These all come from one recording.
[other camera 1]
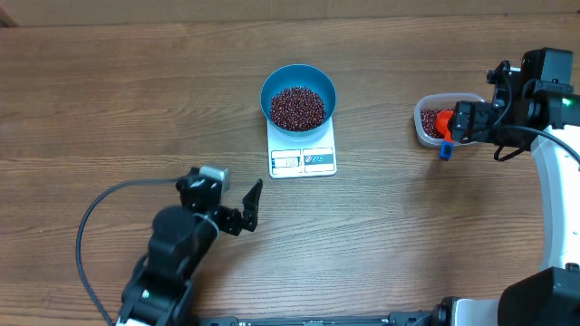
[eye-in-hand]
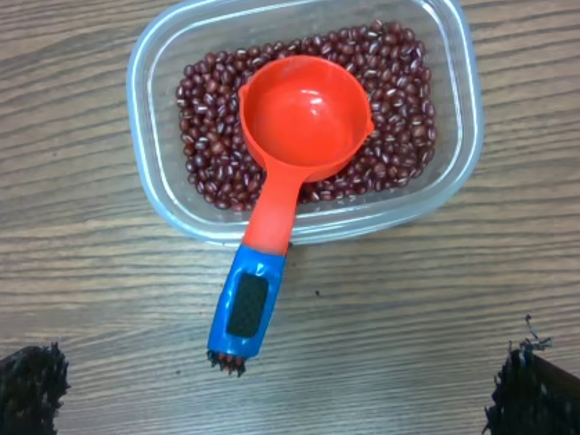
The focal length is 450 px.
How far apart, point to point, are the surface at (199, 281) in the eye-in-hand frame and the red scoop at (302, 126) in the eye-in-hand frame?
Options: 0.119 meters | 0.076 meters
0.119 meters
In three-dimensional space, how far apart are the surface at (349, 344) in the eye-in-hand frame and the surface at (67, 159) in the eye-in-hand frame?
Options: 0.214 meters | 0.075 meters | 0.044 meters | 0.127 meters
0.214 meters
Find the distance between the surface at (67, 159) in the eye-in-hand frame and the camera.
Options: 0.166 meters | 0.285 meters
0.285 meters
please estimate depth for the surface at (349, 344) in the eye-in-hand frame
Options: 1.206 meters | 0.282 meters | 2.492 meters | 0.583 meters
0.282 meters
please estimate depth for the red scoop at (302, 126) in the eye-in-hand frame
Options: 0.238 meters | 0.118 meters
0.238 meters
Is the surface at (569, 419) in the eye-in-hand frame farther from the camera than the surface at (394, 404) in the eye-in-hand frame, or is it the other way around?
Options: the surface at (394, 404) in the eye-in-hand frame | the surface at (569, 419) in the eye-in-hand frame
the surface at (394, 404) in the eye-in-hand frame
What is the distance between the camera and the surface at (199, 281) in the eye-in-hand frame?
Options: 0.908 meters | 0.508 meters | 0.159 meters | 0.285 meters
0.285 meters
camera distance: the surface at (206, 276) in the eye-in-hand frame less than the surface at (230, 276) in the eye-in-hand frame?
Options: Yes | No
No
